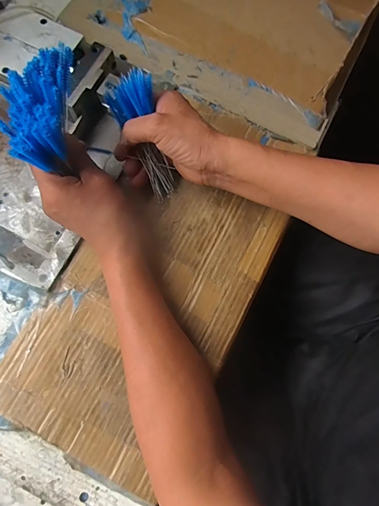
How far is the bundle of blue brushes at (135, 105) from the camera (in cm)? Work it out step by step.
Endpoints: (130, 69), (160, 200)
True size: about 15.4 cm
Size in pixels = sqrt((160 - 130)^2 + (200 - 69)^2) = 134 px
Focal length: about 330 px
Depth = focal length * true size / size in pixels = 330 * 15.4 / 134 = 37.9 cm
